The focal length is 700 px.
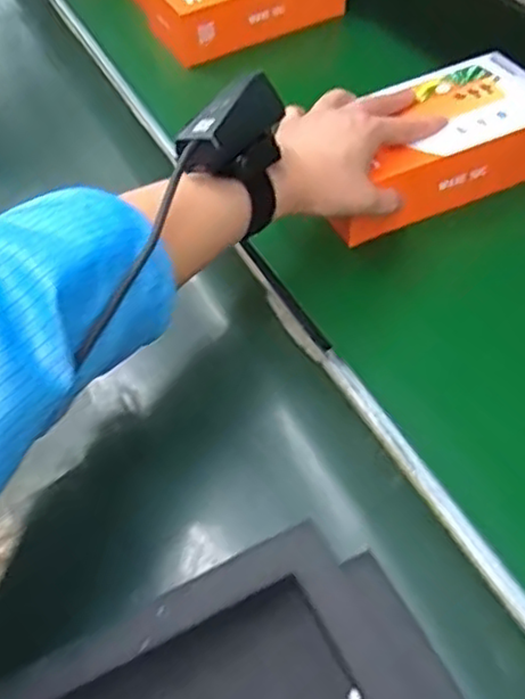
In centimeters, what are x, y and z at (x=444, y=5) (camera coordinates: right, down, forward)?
(31.4, -59.7, 124.3)

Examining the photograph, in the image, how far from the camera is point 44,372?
297 millimetres

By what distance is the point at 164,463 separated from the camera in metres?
0.46

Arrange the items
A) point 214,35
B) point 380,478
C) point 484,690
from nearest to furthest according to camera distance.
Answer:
point 484,690 < point 380,478 < point 214,35

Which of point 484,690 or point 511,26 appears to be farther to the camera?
point 511,26

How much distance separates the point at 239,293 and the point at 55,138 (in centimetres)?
31.4

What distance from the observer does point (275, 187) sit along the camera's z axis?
0.45 m

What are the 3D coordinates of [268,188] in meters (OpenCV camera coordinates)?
(0.003, -0.098, 0.430)

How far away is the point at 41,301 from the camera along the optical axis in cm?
30.5

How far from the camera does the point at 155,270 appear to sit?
1.195 feet

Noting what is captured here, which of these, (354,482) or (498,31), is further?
(498,31)

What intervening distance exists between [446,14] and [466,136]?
2.766 ft

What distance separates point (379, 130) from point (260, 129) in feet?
0.37

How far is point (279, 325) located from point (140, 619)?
0.756ft

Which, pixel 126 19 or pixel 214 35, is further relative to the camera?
pixel 126 19

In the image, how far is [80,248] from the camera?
32.5 centimetres

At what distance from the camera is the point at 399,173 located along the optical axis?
20.07 inches

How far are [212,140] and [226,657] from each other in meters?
0.26

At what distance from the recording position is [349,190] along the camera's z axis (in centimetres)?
46.4

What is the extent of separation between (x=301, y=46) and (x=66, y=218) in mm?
502

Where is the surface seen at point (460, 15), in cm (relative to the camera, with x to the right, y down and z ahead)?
(33.6, -57.1, 122.7)

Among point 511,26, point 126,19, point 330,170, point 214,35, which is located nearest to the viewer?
point 330,170

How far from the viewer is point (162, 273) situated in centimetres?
37.0
